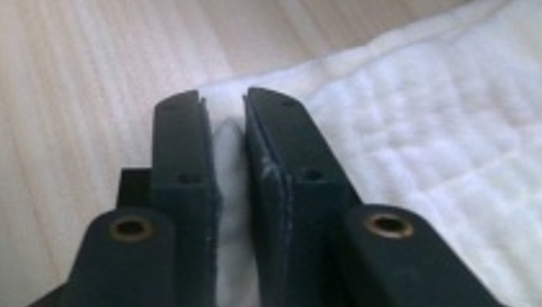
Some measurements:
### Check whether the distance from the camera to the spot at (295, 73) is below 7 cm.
No.

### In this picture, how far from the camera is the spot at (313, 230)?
7.7 cm.

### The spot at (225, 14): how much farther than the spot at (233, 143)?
3.4 cm.

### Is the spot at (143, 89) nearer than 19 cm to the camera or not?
Yes.

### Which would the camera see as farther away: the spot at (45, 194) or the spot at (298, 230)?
The spot at (45, 194).

